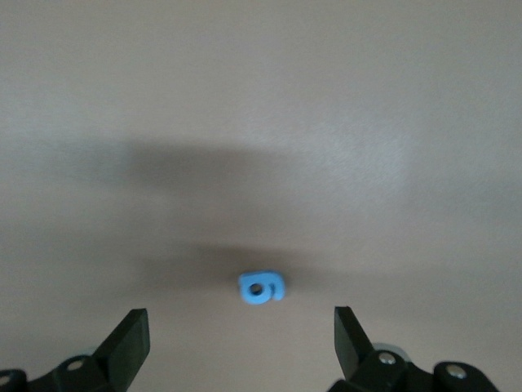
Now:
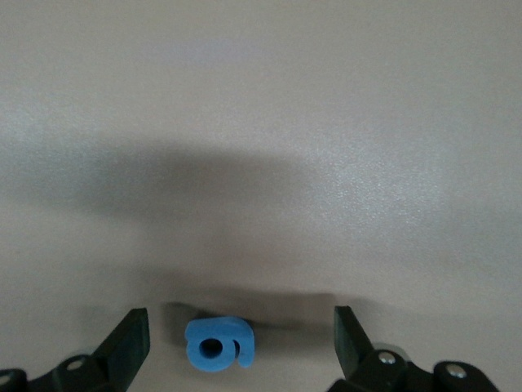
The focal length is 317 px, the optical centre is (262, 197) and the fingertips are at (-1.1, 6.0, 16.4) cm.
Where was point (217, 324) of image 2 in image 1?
[259, 275]
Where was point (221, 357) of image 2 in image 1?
[262, 295]
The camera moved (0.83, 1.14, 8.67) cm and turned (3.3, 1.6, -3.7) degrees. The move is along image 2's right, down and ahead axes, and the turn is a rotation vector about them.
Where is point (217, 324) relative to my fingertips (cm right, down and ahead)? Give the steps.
In image 1: (259, 275)
Lens distortion: small
Without the rotation = (259, 275) rotated by (-3.3, -1.6, 3.7) degrees = (244, 294)
Parallax in y = 294 - 324 = -30 px
Pixels from centre = 294 - 197 = 97 px
Depth = (focal length * move down - pixels from centre * move ahead) / parallax = (317 * 1.14 - 97 * 8.67) / (-30) = (361.38 - 840.99) / (-30) = -479.61 / (-30) = 16.0 cm
Right of the camera = (x - centre x) * depth / focal length = (217 - 262) * 16.0 / 317 = -2.3 cm
Down from the camera = (y - centre y) * depth / focal length = (324 - 197) * 16.0 / 317 = 6.4 cm
Offset = (right, down, depth) - fingertips = (-2.3, 6.4, 16.0) - (-1.1, 6.0, 16.4) = (-1.2, 0.4, -0.4) cm
Between the fingers? yes
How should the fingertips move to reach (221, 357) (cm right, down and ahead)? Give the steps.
In image 1: (262, 295)
Lens distortion: small
Without the rotation = (262, 295) rotated by (-3.3, -1.6, 3.7) degrees = (246, 315)
Parallax in y = 315 - 357 = -42 px
Pixels from centre = 315 - 197 = 118 px
Depth = (focal length * move down - pixels from centre * move ahead) / parallax = (317 * 1.14 - 118 * 8.67) / (-42) = (361.38 - 1023.06) / (-42) = -661.68 / (-42) = 15.8 cm
Right of the camera = (x - centre x) * depth / focal length = (221 - 262) * 15.8 / 317 = -2.0 cm
Down from the camera = (y - centre y) * depth / focal length = (357 - 197) * 15.8 / 317 = 8.0 cm
Offset = (right, down, depth) - fingertips = (-2.0, 8.0, 15.8) - (-1.1, 6.0, 16.4) = (-0.9, 2.0, -0.6) cm
Between the fingers? no
